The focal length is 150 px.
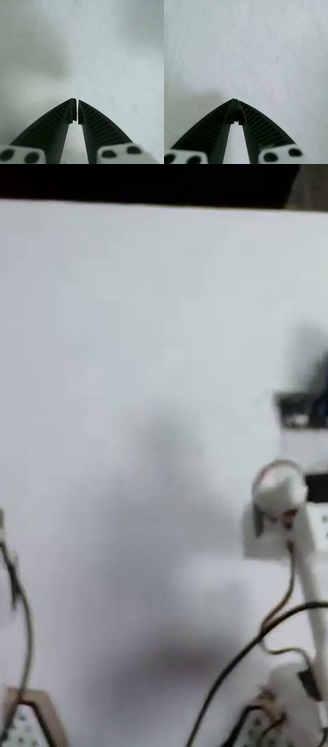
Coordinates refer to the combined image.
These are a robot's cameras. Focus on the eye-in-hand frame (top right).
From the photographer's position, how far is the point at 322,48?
7.18 inches

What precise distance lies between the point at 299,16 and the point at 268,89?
96 millimetres

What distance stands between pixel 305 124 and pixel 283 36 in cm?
10.0

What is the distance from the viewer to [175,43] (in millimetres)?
162

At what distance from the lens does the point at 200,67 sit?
16.1 centimetres

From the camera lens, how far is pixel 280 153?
7.6cm

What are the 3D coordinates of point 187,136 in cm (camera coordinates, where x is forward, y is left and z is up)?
(8.8, 3.3, -3.1)

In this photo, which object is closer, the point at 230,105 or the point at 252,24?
the point at 230,105

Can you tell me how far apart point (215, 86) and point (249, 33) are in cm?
7.1

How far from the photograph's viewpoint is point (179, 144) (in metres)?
0.08

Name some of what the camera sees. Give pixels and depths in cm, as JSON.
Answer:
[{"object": "white tabletop", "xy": [246, 51], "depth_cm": 17.2}]

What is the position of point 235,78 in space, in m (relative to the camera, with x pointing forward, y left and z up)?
(0.165, 0.011, 0.003)

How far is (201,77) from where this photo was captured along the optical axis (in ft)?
0.52

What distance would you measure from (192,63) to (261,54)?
75mm

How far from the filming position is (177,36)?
6.43 inches

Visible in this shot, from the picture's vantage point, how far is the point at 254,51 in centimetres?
17.4
